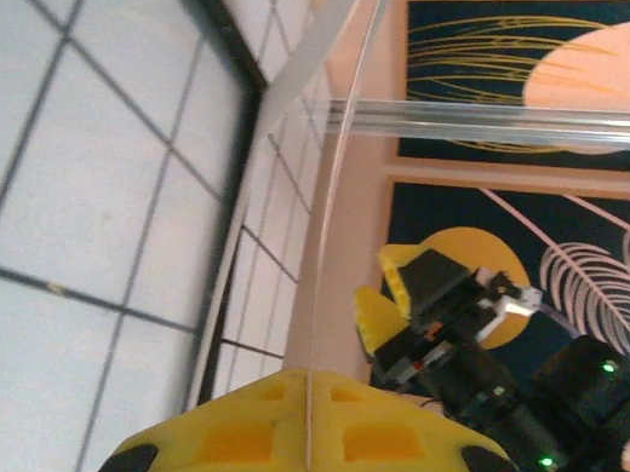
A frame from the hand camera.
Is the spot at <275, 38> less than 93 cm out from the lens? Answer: yes
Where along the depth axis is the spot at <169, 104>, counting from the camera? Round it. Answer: about 28 cm
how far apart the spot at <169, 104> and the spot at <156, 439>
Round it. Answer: about 25 cm
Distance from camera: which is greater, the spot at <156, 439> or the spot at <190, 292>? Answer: the spot at <190, 292>
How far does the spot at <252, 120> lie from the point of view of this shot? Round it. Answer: about 40 cm
